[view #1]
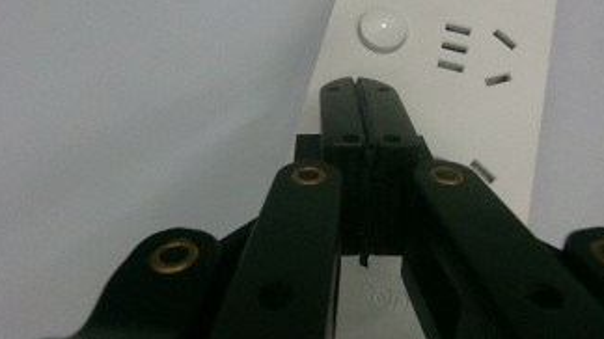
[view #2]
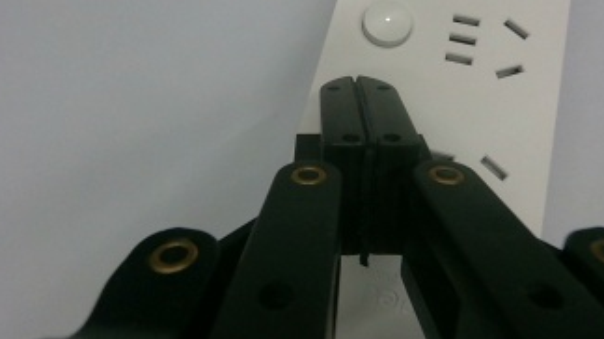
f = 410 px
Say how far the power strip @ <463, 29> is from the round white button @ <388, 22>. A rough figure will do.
They're about 2 cm apart.
